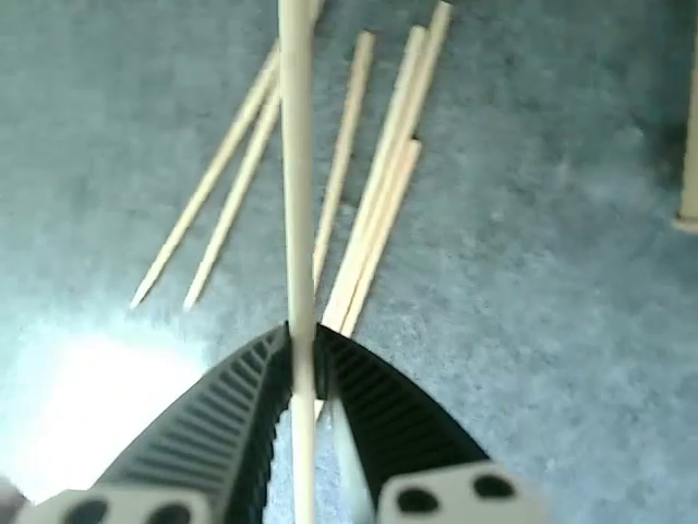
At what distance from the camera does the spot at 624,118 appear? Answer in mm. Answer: The spot at 624,118 sits about 195 millimeters away.
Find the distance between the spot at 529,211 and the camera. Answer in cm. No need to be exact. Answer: 22 centimeters, roughly.
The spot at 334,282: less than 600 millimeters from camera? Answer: yes
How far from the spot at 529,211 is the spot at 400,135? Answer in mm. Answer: It comes to 66 millimeters.
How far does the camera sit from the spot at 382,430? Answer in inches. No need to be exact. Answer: That's 4 inches.
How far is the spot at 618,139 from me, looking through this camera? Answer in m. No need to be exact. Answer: That's 0.20 meters.
